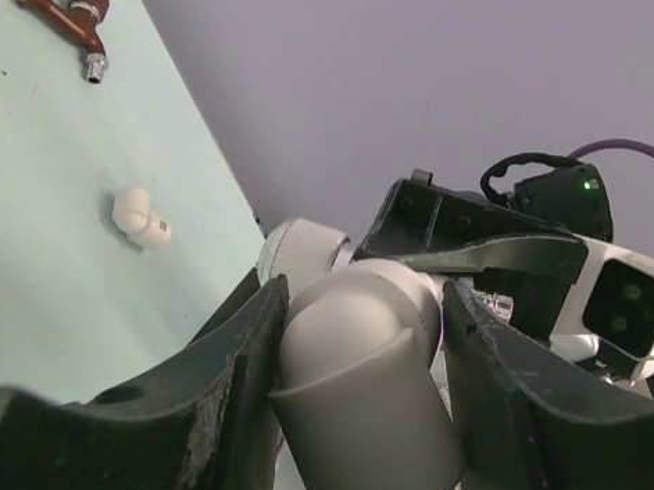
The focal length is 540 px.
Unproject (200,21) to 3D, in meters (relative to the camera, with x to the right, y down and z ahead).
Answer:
(-0.182, -0.323, 0.789)

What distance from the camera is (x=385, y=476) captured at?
11.3 centimetres

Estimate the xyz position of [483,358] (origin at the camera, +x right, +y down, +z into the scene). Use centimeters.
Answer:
(2.8, 2.0, 9.4)

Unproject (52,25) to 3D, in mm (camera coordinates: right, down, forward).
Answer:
(-283, -227, 575)

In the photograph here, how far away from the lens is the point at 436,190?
283 mm

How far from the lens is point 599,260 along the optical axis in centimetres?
27.7

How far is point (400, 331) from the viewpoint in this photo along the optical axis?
124 mm

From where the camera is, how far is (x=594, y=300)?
10.91 inches

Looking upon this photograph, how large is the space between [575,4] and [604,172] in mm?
234

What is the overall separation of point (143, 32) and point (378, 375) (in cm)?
72.2

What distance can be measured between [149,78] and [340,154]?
11.16 inches

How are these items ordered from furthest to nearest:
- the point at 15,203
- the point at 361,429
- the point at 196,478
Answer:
the point at 15,203 → the point at 361,429 → the point at 196,478

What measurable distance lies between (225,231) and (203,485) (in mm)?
697

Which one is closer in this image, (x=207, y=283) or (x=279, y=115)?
(x=207, y=283)

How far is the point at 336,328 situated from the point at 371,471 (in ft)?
0.101

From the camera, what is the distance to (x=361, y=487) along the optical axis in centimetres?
11.2

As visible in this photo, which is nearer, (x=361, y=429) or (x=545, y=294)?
(x=361, y=429)

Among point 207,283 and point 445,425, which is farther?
point 207,283

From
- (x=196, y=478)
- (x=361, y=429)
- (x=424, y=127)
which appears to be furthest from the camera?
(x=424, y=127)

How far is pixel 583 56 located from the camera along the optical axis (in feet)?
2.244

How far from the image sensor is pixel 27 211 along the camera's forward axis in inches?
19.40

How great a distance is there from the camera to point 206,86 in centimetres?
82.7

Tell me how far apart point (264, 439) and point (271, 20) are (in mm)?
746
